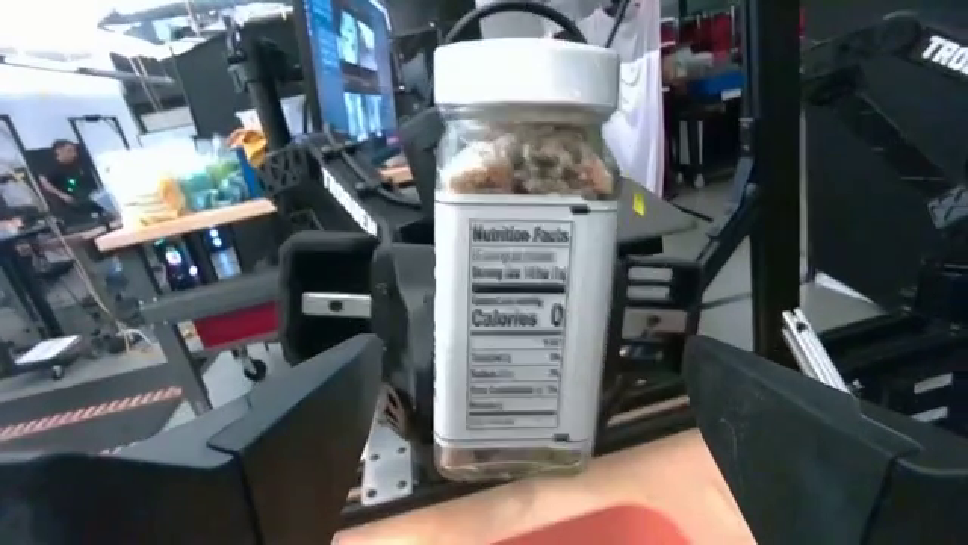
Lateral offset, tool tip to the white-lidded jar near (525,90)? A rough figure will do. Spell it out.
Left by two millimetres.
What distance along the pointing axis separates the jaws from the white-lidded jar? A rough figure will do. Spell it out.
Fourteen millimetres.
